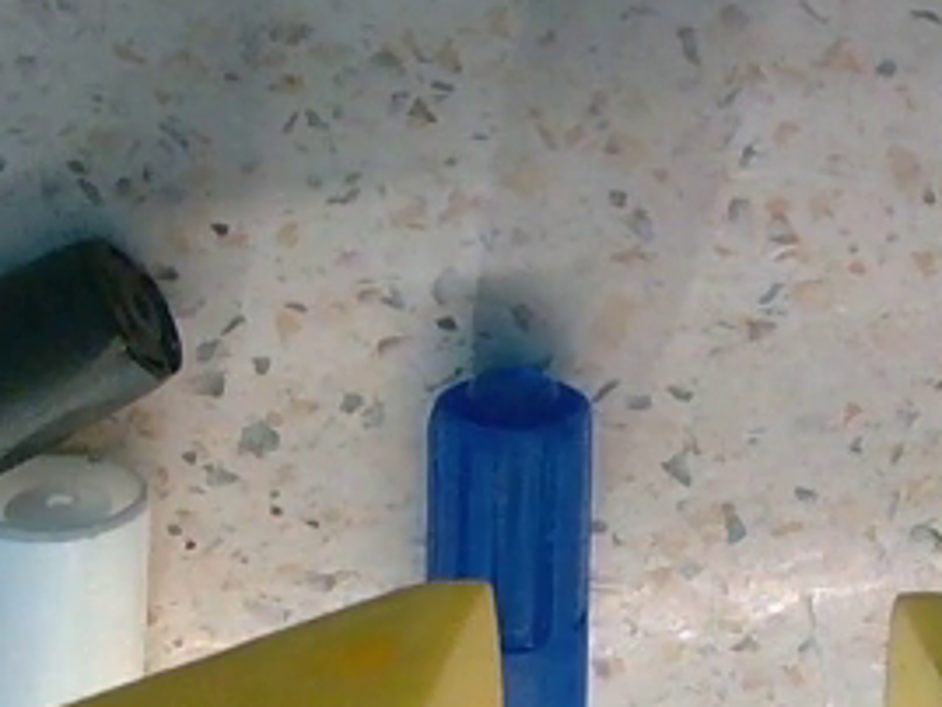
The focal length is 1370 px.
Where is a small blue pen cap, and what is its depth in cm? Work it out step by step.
Position in the image: (513, 428)
Opposite edges: (428, 565), (586, 565)
Size in the image = 586 - 428 = 158 px
Actual size: about 1.4 cm
Distance = focal length * actual size / size in the image = 1370 * 1.4 / 158 = 12.1 cm
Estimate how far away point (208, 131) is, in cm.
12.0
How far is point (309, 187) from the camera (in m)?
0.123
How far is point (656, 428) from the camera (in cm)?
13.6
